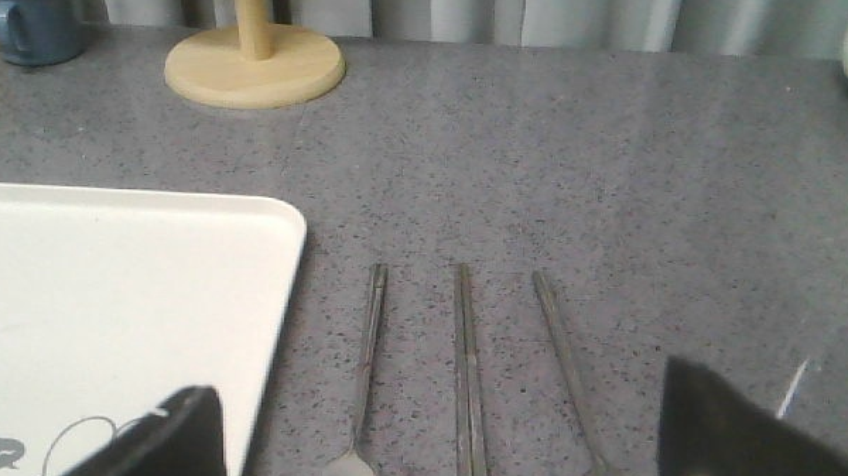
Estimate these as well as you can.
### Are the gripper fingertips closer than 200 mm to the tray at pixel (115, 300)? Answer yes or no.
no

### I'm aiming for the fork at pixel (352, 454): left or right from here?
left

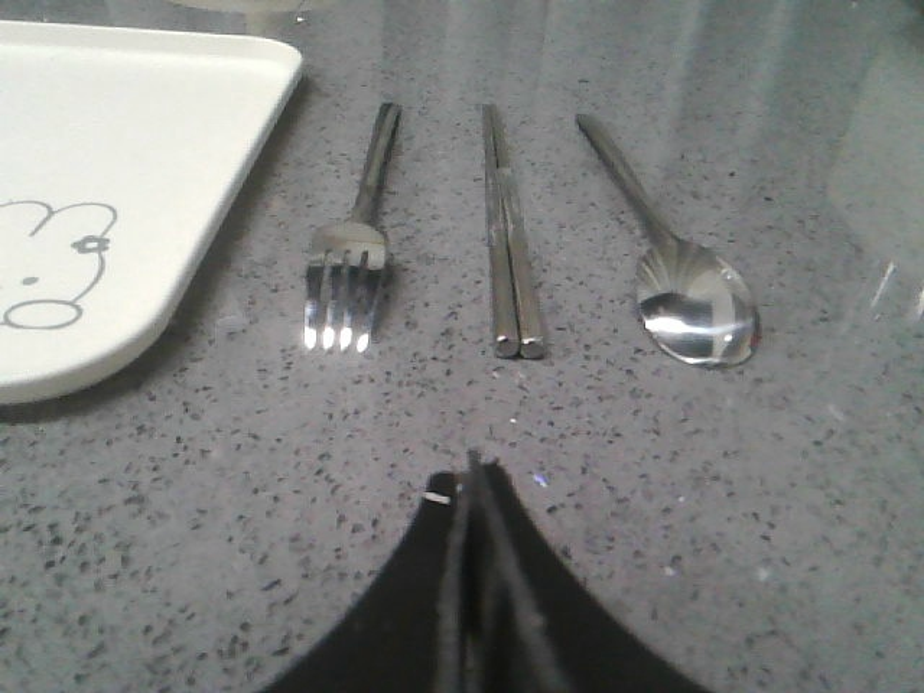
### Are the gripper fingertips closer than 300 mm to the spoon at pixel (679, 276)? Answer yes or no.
yes

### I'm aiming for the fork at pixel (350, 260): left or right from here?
left

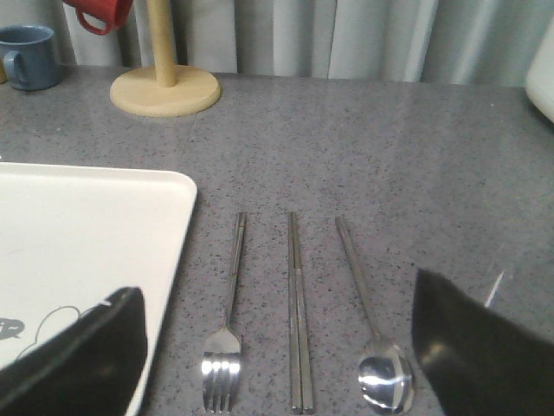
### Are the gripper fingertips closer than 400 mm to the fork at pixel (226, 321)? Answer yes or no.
yes

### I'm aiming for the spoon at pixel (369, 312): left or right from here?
right

